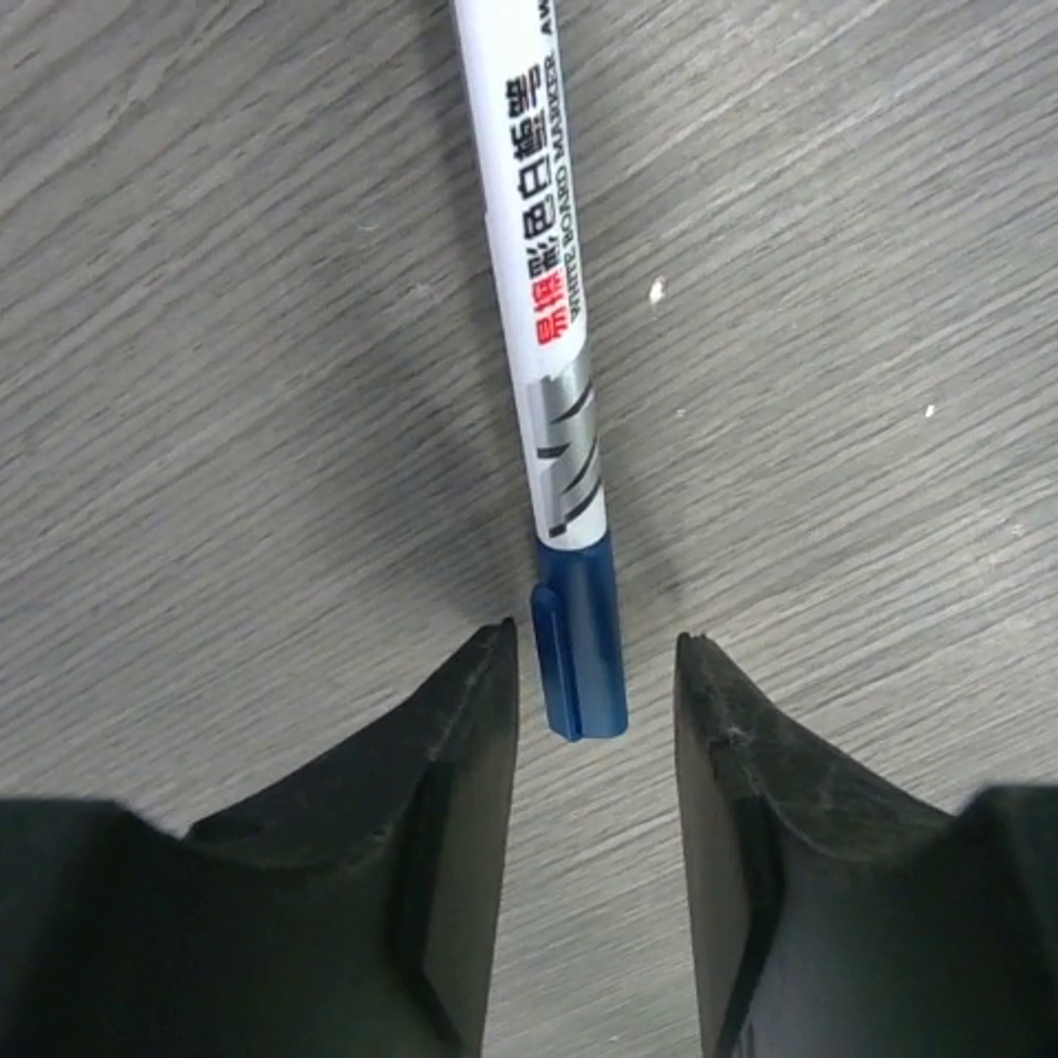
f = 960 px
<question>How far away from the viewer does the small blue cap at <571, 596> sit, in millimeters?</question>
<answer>141 millimeters.</answer>
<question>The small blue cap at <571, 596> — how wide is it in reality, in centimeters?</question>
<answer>1.3 centimeters.</answer>
